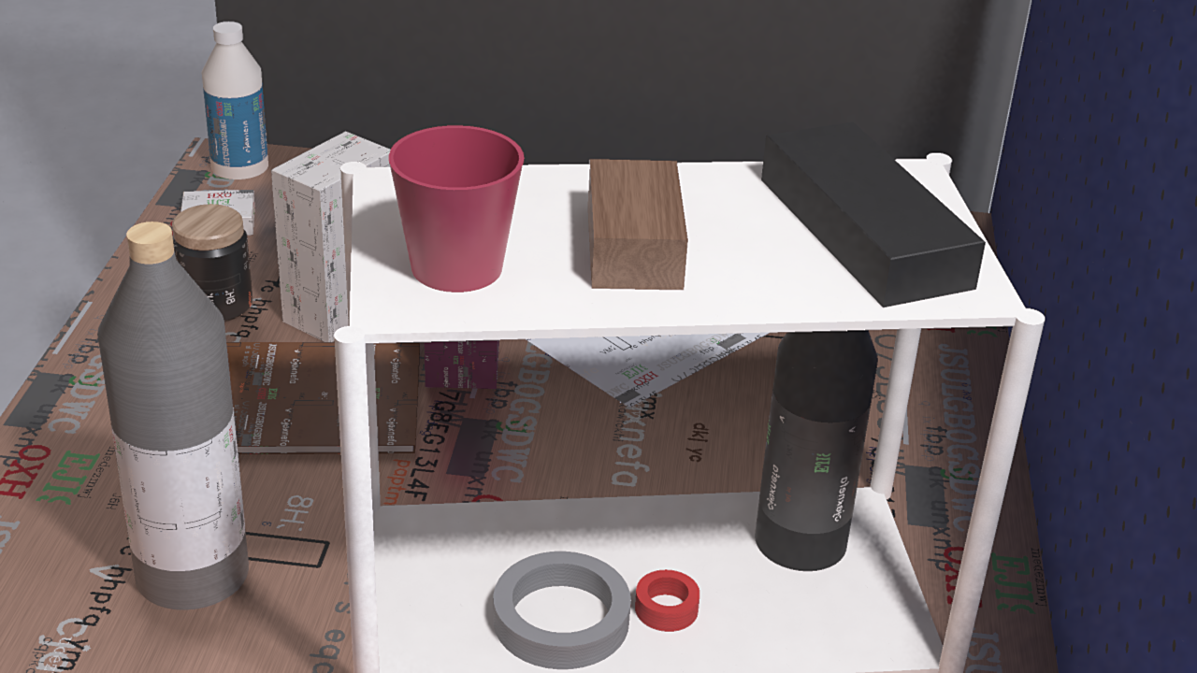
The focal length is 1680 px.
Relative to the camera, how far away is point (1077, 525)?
125.7 cm

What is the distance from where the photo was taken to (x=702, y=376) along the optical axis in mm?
1573

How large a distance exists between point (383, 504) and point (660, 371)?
0.314 meters

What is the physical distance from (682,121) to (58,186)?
1.877 meters

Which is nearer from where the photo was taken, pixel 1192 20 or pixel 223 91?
pixel 1192 20

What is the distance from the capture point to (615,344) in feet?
5.282

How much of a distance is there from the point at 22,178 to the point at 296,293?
6.857 feet

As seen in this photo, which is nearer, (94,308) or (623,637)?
(623,637)

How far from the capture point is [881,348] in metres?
1.624

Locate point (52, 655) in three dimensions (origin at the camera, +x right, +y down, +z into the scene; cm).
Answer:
(-40.5, 23.7, 124.3)

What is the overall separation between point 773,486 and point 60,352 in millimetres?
692

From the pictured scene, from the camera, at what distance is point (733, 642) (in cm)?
127.4

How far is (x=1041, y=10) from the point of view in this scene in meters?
1.658

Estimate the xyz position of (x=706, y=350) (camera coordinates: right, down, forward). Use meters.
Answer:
(0.104, 0.014, 1.607)

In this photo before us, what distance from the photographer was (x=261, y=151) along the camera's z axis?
184.5 cm

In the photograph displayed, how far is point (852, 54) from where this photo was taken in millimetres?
1918

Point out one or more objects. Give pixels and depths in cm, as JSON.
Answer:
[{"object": "box", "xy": [872, 214], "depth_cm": 110.7}, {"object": "block", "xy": [636, 225], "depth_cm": 108.2}]

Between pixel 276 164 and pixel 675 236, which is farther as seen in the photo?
pixel 276 164
